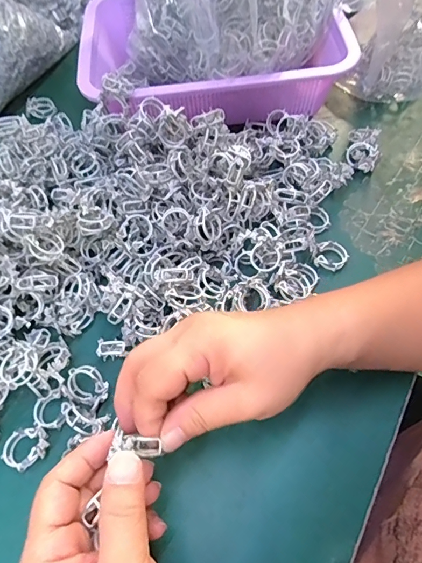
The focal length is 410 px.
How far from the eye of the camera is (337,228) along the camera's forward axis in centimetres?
37.0

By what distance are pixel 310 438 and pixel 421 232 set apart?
0.207m

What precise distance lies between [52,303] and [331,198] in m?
0.264

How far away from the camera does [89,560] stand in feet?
0.631

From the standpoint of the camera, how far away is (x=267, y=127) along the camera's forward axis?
0.406 metres

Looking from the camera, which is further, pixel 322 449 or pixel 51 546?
pixel 322 449

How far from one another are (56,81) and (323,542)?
0.560 metres

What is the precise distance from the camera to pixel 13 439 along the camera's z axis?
287 mm

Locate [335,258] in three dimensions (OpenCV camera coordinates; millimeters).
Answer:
(108, -20, 351)

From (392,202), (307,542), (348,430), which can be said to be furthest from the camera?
(392,202)

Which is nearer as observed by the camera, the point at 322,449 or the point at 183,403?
the point at 183,403

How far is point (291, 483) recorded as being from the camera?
0.269m

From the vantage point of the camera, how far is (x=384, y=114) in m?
0.438

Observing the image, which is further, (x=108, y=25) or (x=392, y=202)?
(x=108, y=25)

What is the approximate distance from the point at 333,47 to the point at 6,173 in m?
0.330

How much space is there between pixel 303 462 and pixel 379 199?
0.804 feet

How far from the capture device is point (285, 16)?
364 mm

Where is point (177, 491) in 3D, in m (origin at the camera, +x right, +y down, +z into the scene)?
(-0.022, 0.140, 0.272)

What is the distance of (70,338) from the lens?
0.326 m

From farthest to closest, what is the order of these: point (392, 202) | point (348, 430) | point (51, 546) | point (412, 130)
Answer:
point (412, 130)
point (392, 202)
point (348, 430)
point (51, 546)

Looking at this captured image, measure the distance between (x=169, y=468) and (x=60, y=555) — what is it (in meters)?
0.098

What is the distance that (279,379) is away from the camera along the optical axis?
0.214m

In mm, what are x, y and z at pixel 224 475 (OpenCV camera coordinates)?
(9, 130, 273)
